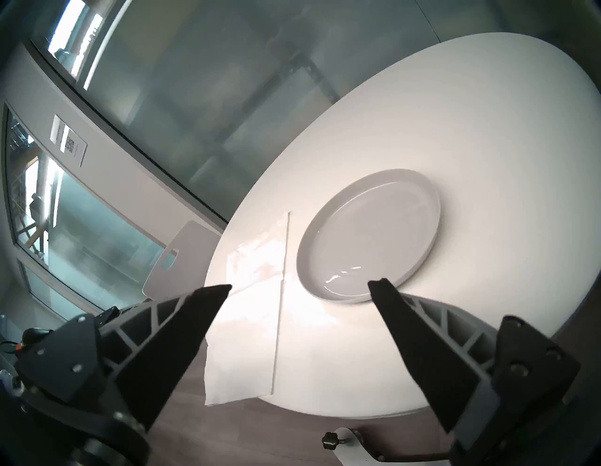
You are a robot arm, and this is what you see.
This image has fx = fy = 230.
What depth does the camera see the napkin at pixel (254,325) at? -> 310 mm.
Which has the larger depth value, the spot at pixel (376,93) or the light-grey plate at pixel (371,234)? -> The spot at pixel (376,93).
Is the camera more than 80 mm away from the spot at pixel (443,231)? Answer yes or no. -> Yes.
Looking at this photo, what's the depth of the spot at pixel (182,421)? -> 1376 mm.
